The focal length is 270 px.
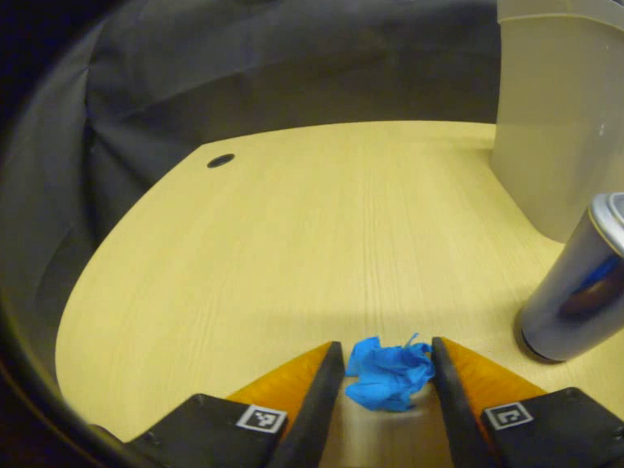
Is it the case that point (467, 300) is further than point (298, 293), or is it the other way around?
point (298, 293)

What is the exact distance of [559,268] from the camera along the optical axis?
0.293 feet

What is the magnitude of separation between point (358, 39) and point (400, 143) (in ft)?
0.908

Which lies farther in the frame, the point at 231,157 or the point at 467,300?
the point at 231,157

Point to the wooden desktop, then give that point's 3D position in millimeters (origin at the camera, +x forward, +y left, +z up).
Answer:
[318,236], at (260, -7, -3)

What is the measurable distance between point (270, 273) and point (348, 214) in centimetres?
10.9

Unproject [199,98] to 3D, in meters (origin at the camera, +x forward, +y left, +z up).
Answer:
(0.526, 0.304, 0.365)

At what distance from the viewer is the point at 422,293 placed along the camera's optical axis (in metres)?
0.183

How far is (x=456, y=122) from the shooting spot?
1.535 feet

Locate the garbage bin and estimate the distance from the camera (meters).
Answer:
(580, 105), 0.097 meters

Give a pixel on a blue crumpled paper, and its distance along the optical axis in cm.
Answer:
(388, 375), 11.9 cm

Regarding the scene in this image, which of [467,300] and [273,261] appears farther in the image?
[273,261]

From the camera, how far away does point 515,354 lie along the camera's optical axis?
0.121 metres

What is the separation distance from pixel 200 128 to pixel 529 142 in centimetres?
69.4

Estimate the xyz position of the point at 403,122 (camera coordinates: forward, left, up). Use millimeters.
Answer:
(497, -186, 278)

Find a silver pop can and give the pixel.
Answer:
[601, 276]

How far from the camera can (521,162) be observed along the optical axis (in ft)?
0.701

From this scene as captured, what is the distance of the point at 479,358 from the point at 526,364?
0.070 metres

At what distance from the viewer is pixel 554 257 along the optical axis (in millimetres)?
168

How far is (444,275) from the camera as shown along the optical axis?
19.1 centimetres

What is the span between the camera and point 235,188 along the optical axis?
14.99 inches
